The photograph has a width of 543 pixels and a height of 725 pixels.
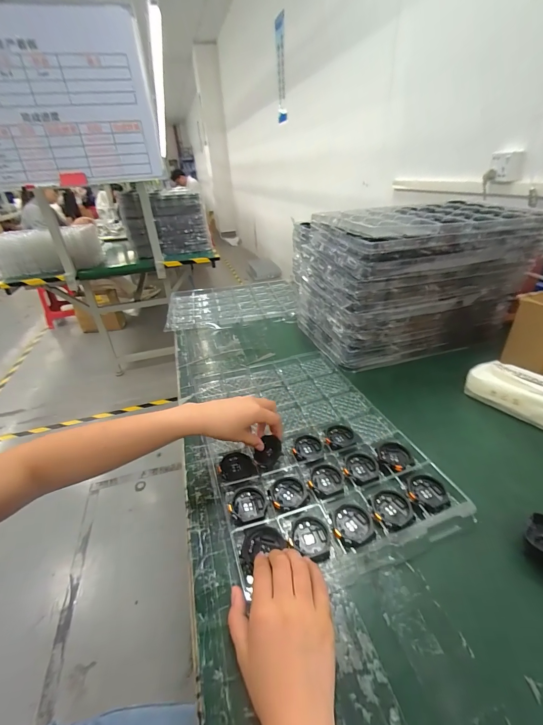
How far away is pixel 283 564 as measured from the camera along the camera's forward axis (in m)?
0.317

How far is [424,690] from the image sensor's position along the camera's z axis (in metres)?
0.275

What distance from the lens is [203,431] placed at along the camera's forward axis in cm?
42.8

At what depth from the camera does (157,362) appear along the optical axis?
88.15 inches

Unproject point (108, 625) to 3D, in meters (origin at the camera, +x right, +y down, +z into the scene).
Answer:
(-0.498, 0.801, 0.965)

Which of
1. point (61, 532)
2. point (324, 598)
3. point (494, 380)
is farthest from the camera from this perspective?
point (61, 532)

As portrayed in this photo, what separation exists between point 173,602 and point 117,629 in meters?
0.166

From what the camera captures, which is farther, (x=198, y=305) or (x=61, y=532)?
(x=61, y=532)

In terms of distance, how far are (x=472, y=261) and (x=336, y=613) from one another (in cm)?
65.6

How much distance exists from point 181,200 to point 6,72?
79.6 centimetres

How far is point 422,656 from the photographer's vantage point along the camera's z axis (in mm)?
293

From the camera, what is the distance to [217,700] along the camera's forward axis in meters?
0.275

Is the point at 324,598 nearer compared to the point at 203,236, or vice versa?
the point at 324,598

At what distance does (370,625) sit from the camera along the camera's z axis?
0.315 metres

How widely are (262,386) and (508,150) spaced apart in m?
1.182

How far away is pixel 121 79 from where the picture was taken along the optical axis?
4.497 ft

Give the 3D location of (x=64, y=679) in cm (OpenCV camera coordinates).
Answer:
(-55.7, 85.0, 85.1)

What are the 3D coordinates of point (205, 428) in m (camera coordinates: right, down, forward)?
(-0.089, 0.090, 0.430)

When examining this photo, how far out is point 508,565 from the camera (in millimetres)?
359

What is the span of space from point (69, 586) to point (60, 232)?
160.7 cm

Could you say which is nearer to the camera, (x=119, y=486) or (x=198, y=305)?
(x=198, y=305)

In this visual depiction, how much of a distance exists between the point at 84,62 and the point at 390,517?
6.464ft

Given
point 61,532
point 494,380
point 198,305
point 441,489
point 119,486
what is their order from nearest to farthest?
point 441,489
point 494,380
point 198,305
point 61,532
point 119,486
